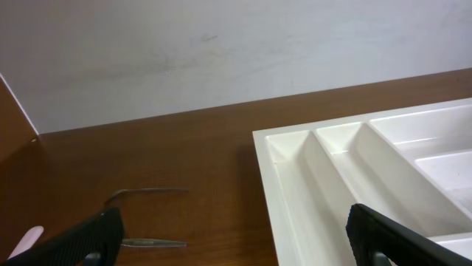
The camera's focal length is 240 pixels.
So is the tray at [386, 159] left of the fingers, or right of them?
Right for the tray at [386, 159].
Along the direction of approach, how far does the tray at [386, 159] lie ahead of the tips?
19.6 centimeters in the pointing direction.
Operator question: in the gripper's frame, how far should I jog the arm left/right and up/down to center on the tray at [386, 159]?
Move 19.7 centimeters to the right and 9.7 centimeters down.
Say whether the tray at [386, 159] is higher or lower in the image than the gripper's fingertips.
The tray at [386, 159] is higher in the image.
